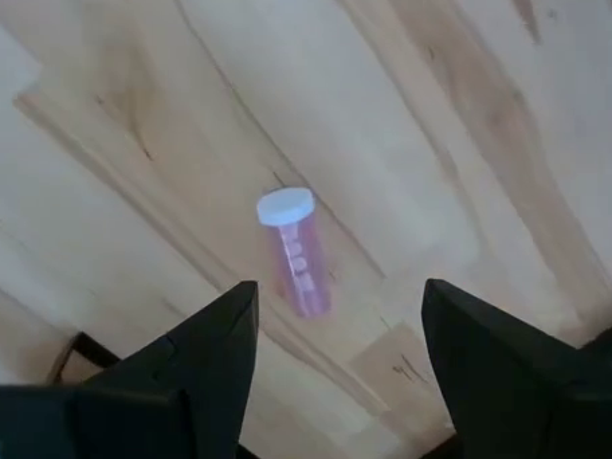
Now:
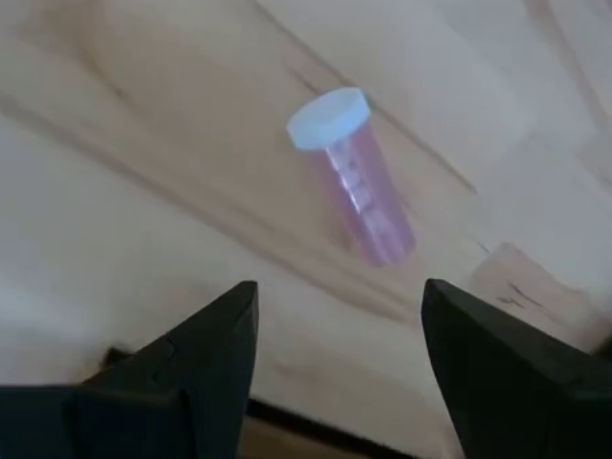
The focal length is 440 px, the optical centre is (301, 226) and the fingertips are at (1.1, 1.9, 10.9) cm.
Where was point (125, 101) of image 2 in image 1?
[151, 161]
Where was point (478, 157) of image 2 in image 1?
[390, 255]
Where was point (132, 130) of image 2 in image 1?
[149, 181]
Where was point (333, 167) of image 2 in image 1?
[282, 240]
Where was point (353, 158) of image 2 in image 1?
[298, 237]
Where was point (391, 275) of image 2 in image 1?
[308, 326]
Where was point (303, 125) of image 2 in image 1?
[267, 206]
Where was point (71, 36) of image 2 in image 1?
[128, 112]
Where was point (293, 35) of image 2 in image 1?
[276, 146]
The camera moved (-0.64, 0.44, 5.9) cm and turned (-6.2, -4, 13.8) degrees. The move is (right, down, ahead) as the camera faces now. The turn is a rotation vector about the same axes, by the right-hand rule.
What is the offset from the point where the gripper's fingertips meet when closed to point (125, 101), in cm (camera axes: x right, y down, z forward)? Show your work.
In image 1: (151, 161)
Lens distortion: small
With the camera's turn undone = (151, 161) rotated by (6.2, 4, -13.8) degrees = (165, 148)
Parallax in y = 148 - 101 = 47 px
Pixels from centre = 148 - 226 = -78 px
Depth = (focal length · move down - pixels from centre · move ahead) / parallax = (440 · 0.44 - (-78) · 5.9) / 47 = (193.6 - (-460.2)) / 47 = 653.8 / 47 = 13.9 cm
Right of the camera = (x - centre x) · depth / focal length = (125 - 301) · 13.9 / 440 = -5.6 cm
Down from the camera = (y - centre y) · depth / focal length = (101 - 226) · 13.9 / 440 = -3.9 cm
Offset = (right, down, depth) - fingertips = (-5.6, -3.9, 13.9) - (1.1, 1.9, 10.9) = (-6.7, -5.8, 3.0) cm
Is that point where the fingertips would close? no
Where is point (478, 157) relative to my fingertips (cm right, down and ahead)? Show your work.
In image 1: (390, 255)
Lens distortion: small
With the camera's turn undone = (390, 255) rotated by (6.2, 4, -13.8) degrees = (421, 182)
Parallax in x = 421 - 478 = -57 px
Pixels from centre = 421 - 301 = 120 px
Depth = (focal length · move right - pixels from centre · move ahead) / parallax = (440 · (-0.64) - 120 · 5.9) / (-57) = (-281.6 - 708) / (-57) = -989.6 / (-57) = 17.4 cm
Right of the camera = (x - centre x) · depth / focal length = (478 - 301) · 17.4 / 440 = 7.0 cm
Down from the camera = (y - centre y) · depth / focal length = (157 - 226) · 17.4 / 440 = -2.7 cm
Offset = (right, down, depth) - fingertips = (7.0, -2.7, 17.4) - (1.1, 1.9, 10.9) = (5.9, -4.6, 6.5) cm
Is that point where the fingertips would close? no
